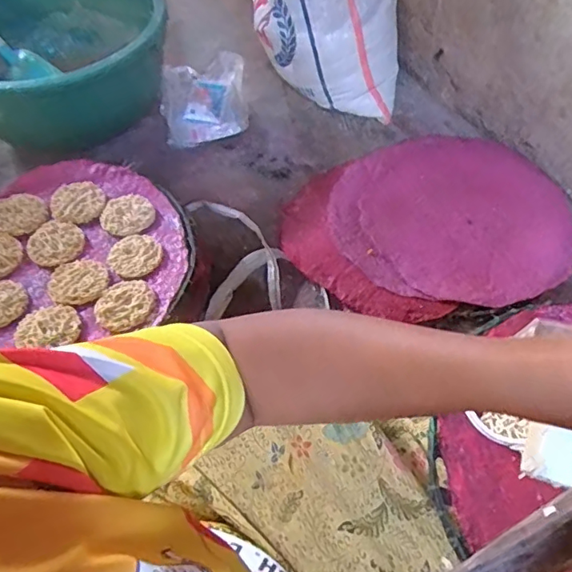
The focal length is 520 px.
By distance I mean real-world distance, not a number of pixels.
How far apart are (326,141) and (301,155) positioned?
66 mm

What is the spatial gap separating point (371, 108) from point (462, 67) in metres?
0.19

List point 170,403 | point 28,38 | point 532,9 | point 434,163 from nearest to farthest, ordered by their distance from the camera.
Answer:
point 170,403 < point 532,9 < point 434,163 < point 28,38

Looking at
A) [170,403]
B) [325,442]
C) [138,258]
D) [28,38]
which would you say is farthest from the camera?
[28,38]

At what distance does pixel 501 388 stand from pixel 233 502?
1.087 ft

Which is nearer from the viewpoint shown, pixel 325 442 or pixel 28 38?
pixel 325 442

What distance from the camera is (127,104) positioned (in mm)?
1087

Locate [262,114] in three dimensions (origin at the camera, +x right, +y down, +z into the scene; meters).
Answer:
(-0.052, -0.380, 1.157)

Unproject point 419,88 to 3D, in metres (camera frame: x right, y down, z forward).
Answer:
(0.285, -0.421, 1.102)

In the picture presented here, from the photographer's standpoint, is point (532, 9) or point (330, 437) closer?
point (330, 437)

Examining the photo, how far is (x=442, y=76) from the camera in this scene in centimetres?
105.5

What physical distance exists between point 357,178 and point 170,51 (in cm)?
76.1

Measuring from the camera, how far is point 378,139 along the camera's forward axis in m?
1.02

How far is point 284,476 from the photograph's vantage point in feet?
1.67

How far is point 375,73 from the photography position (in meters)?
1.03

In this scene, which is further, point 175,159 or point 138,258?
point 175,159

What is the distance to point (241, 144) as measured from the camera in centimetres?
105.3

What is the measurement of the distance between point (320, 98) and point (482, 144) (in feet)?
1.11

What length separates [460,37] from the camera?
0.98 metres

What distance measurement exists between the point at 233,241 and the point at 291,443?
0.46 metres

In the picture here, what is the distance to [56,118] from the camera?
1039 mm

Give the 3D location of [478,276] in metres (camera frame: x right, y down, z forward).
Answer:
(0.301, -0.015, 0.806)

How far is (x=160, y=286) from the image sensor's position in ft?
2.34
